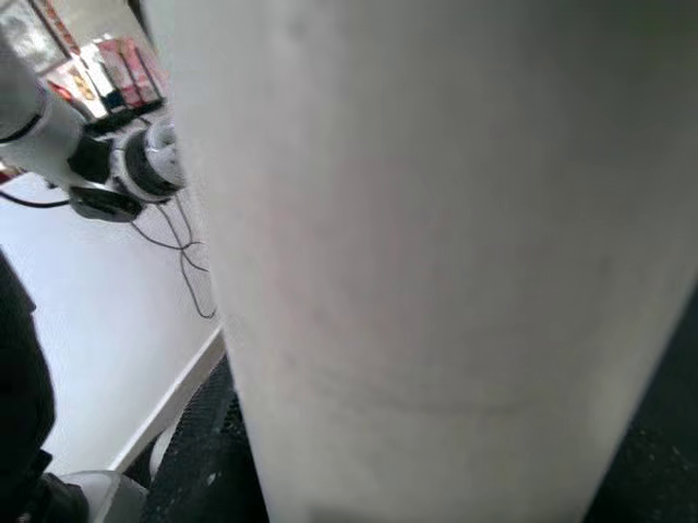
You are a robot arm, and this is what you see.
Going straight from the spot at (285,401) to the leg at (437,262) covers 1.2 in.
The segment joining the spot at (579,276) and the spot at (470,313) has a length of 0.5 in.
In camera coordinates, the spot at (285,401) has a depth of 2.4 in.
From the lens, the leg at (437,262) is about 1.8 in away.
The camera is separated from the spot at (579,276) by 1.8 in.
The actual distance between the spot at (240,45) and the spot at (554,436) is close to 2.3 in.
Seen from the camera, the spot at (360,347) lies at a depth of 2.0 in.
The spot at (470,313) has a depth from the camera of 1.9 in.
